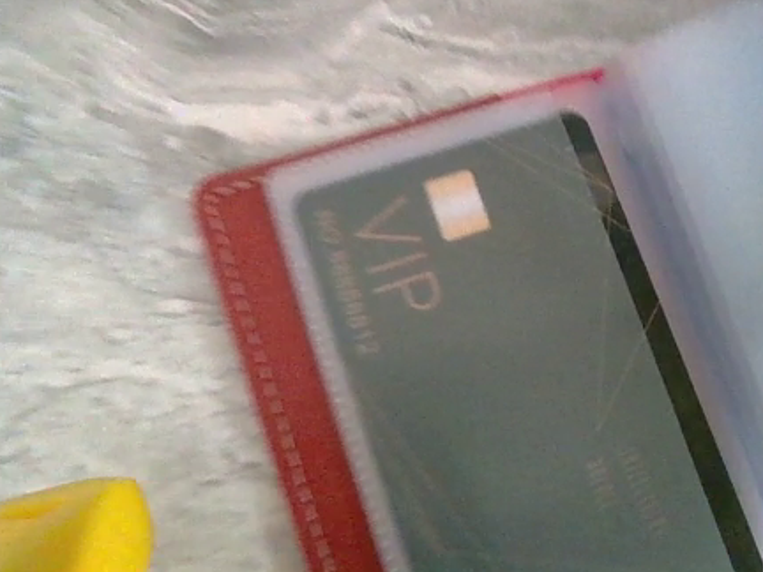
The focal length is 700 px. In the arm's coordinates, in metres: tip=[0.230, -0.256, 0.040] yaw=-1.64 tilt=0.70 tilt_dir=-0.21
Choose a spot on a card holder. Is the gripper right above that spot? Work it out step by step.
Card holder: at (468, 514)
Where the gripper would land: (478, 504)
Gap right in the picture ≈ -0.002 m
Gap up in the picture ≈ -0.002 m
Picture right, in the arm's axes = (cos(yaw), sin(yaw)) = (cos(-1.64), sin(-1.64)) = (-0.069, -0.998)
Picture up, in the arm's axes = (-sin(yaw), cos(yaw)) = (0.998, -0.069)
Move = gap right * picture right + gap up * picture up = -0.002 * (-0.069, -0.998) + (-0.002) * (0.998, -0.069) = (-0.002, 0.002) m
New position = tip + move = (0.230, -0.256) + (-0.002, 0.002) = (0.228, -0.254) m
Distance to move = sqrt((-0.002)^2 + 0.002^2) = 0.003 m
Lined up (within 0.02 m)? 0.003 < 0.02, so yes
